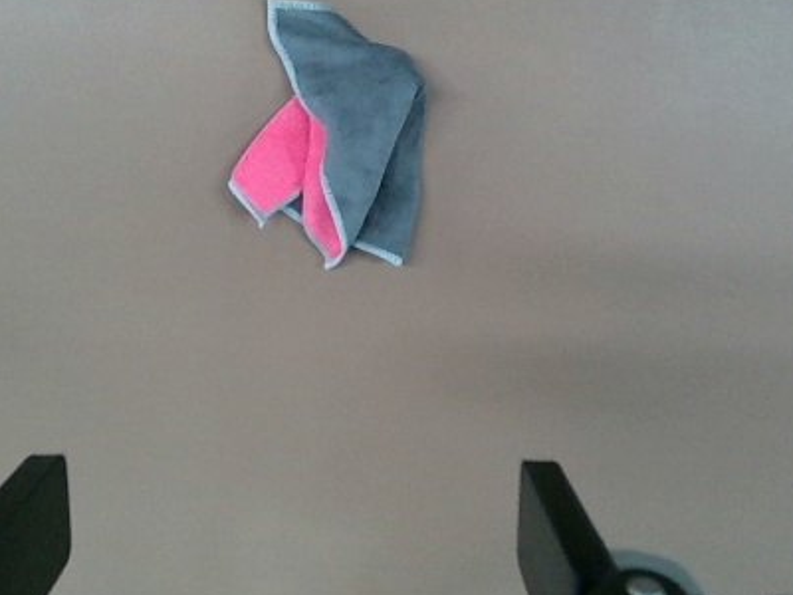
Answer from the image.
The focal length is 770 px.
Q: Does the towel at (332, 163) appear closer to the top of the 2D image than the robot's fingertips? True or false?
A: true
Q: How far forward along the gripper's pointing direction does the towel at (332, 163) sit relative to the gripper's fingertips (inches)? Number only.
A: 14.9
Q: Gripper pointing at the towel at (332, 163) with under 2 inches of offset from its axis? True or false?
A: true
